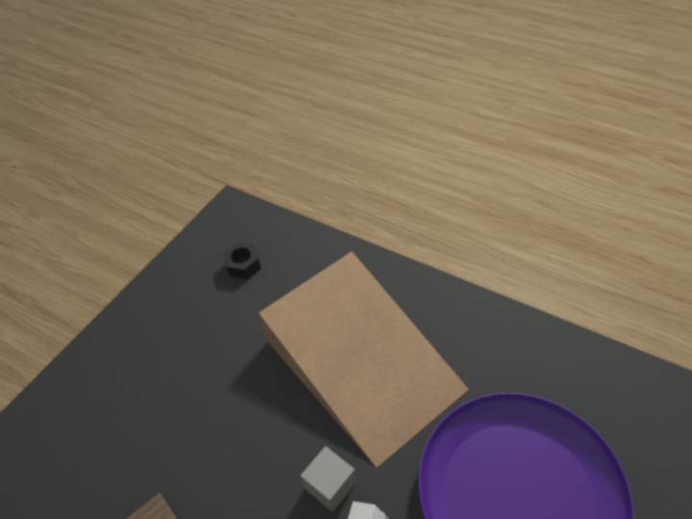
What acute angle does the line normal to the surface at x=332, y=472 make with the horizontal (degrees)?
90°
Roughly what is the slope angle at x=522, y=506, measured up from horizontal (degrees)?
0°
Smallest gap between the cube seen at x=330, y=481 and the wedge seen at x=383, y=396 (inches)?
0.9 inches
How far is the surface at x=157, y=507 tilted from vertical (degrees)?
90°
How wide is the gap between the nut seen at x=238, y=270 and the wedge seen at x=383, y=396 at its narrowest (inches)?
3.4 inches
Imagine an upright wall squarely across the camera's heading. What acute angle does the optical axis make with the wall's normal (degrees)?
50°
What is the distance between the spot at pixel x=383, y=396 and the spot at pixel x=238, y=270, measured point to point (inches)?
9.1 inches
